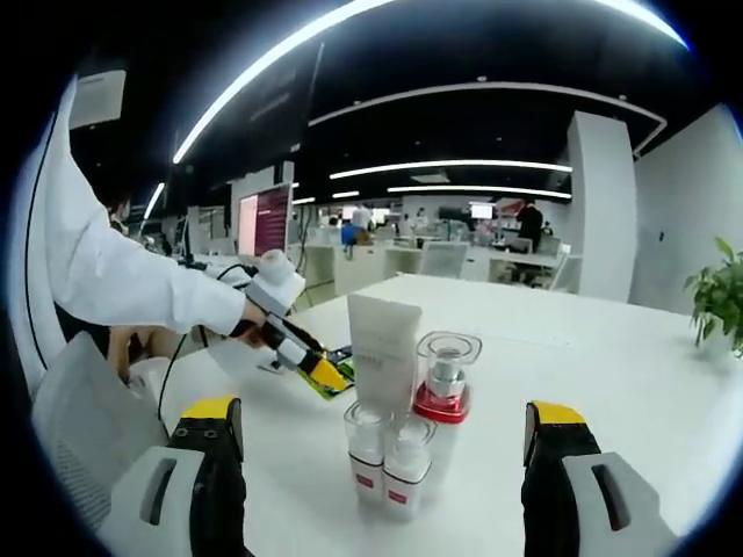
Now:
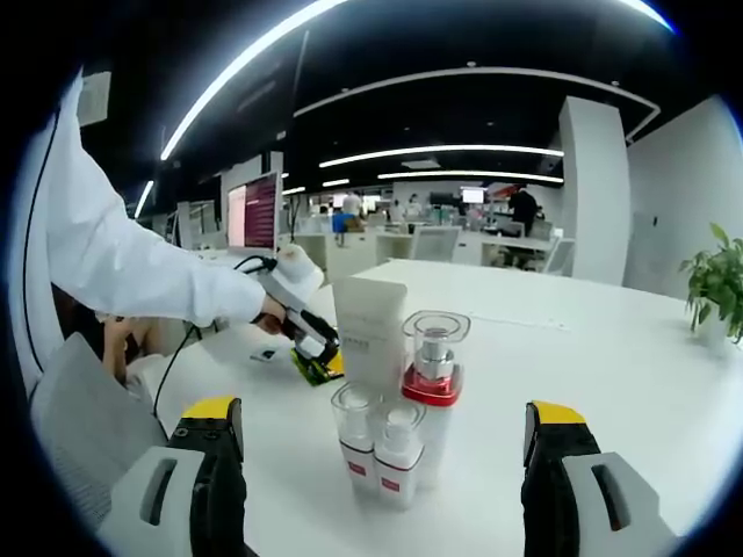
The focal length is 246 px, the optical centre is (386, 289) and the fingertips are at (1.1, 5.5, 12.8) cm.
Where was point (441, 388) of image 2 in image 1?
[451, 406]
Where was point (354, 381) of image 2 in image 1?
[366, 397]
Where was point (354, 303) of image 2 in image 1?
[370, 322]
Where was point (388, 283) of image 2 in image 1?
[404, 305]
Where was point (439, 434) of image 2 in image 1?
[447, 450]
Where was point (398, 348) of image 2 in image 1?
[411, 367]
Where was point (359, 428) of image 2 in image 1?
[370, 443]
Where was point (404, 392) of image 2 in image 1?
[415, 409]
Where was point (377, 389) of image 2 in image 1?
[389, 405]
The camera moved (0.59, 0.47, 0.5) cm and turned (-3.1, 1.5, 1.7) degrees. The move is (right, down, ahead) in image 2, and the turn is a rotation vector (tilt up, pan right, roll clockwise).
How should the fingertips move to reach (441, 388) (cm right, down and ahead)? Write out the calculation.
In image 1: (451, 406)
Lens distortion: too large to triangulate
Depth: about 13.8 cm
Right of the camera: about 3.3 cm
Down from the camera: about 6.0 cm
Offset = (right, down, depth) - fingertips = (3.3, 6.0, 13.8) - (1.1, 5.5, 12.8) = (2.2, 0.5, 1.0) cm
Between the fingers? maybe
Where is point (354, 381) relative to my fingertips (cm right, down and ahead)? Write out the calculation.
In image 1: (366, 397)
Lens distortion: small
Without the rotation = (366, 397) rotated by (3.1, -1.5, -1.7) degrees = (363, 382)
Disparity in x = 363 - 354 = 9 px, too small to triangulate
Depth: about 17.7 cm
Right of the camera: about -2.4 cm
Down from the camera: about 7.0 cm
Offset = (right, down, depth) - fingertips = (-2.4, 7.0, 17.7) - (1.1, 5.5, 12.8) = (-3.5, 1.5, 4.9) cm
Between the fingers? no
